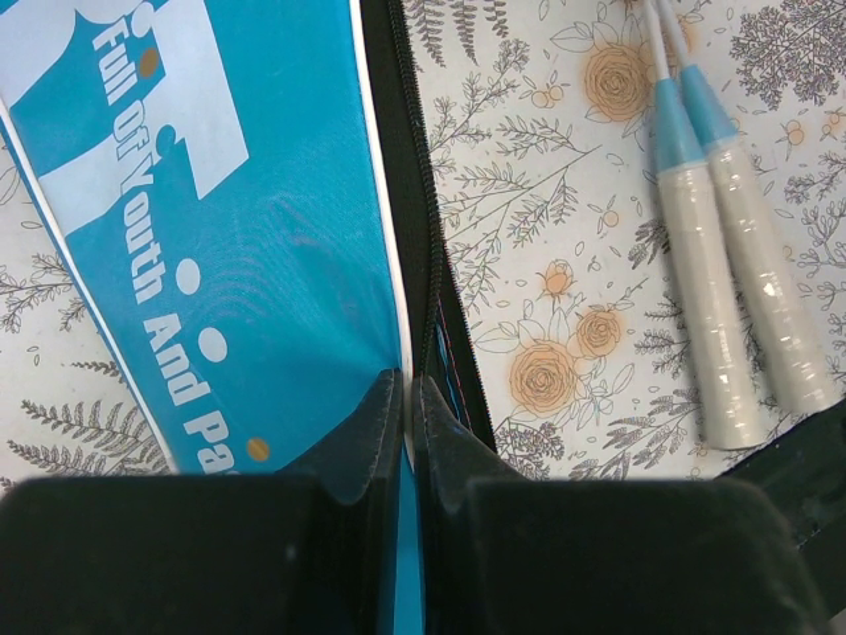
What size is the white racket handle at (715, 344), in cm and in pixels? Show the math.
Physical span ~ 15.6 cm
Opposite edges: (678, 169), (738, 447)
Span in pixels = sqrt((738 - 678)**2 + (447 - 169)**2) = 284 px
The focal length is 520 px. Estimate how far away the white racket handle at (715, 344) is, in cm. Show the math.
Depth = focal length * physical span / span in pixels = 520 * 15.6 / 284 = 28.6 cm
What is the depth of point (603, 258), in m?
0.292
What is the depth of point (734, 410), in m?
0.282
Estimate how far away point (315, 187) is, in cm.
15.1
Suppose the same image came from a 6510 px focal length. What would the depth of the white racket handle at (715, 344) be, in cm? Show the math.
Depth = focal length * physical span / span in pixels = 6510 * 15.6 / 284 = 357.6 cm
